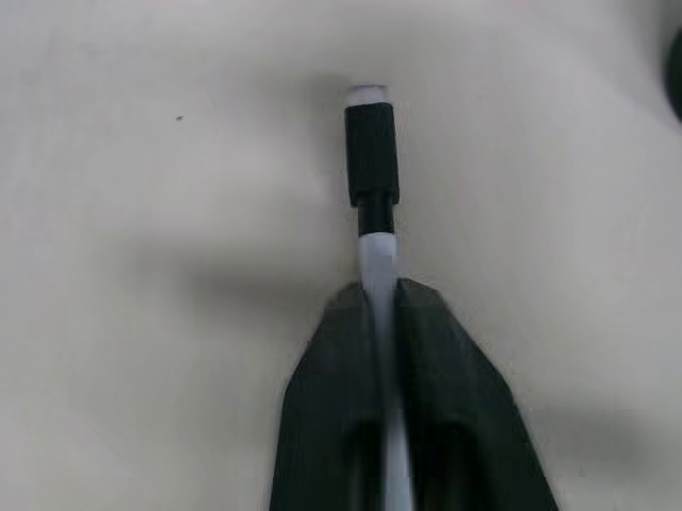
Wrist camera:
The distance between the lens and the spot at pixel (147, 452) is 10 cm.
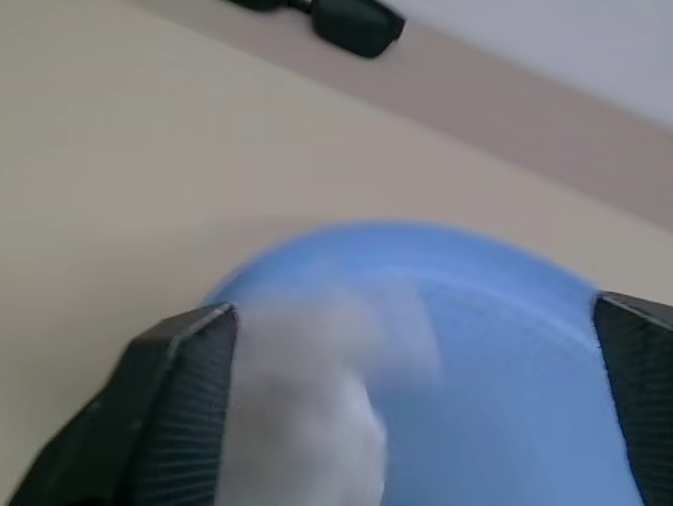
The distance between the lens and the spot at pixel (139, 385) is 7 cm.
